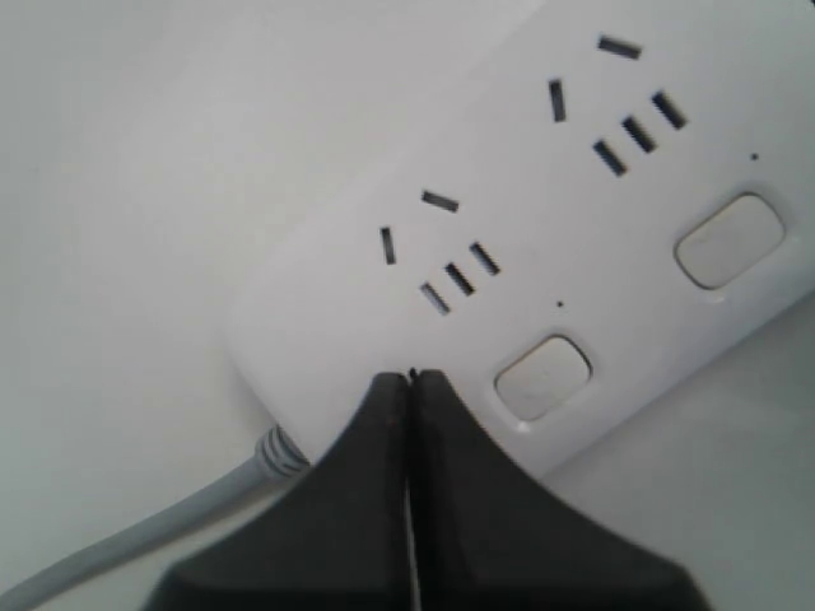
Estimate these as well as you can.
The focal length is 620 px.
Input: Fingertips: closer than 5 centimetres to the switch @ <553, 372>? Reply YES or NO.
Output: YES
